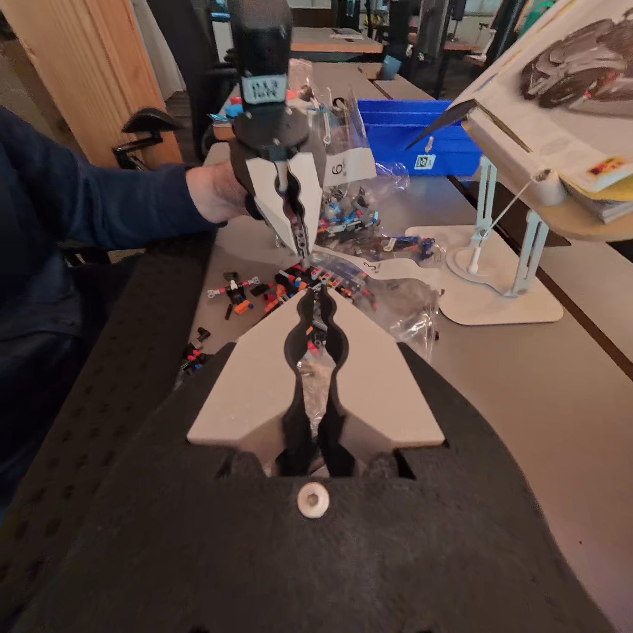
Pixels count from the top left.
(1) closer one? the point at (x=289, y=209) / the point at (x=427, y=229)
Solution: The point at (x=289, y=209).
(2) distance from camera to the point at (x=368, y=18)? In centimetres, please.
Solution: 427.9 cm.
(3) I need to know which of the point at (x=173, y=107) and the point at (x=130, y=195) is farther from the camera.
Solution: The point at (x=173, y=107).
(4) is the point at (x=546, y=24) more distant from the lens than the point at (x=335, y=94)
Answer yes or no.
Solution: No.
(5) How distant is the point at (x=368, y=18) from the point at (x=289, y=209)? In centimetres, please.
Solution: 621.0 cm.
